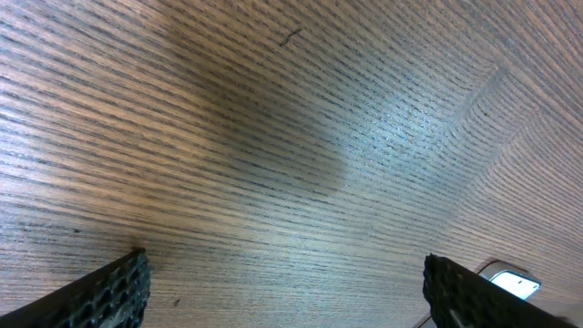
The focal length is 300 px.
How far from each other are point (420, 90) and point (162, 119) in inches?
3.16

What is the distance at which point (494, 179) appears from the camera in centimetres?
14.0

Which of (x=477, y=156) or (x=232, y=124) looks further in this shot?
(x=477, y=156)

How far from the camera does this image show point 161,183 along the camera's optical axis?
3.37 inches

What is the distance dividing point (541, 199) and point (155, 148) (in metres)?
0.199

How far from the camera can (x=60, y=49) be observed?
6.2 centimetres

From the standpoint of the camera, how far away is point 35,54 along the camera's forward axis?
0.200 ft

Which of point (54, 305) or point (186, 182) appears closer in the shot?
point (54, 305)

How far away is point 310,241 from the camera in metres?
0.120

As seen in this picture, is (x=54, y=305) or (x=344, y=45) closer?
(x=54, y=305)

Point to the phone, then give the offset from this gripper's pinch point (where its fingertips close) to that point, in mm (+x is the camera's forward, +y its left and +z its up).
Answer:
(512, 282), offset (97, -146, -44)

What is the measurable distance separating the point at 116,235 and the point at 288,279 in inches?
2.78

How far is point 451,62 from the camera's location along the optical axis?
9.6cm

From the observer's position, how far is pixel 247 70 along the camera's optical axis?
0.077m

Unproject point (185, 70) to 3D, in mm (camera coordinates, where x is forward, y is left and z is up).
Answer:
(72, 26, 23)

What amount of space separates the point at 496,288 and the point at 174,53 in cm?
9.5

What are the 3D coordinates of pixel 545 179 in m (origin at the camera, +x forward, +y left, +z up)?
(0.155, -0.134, -0.007)

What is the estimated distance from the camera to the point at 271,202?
0.102 m
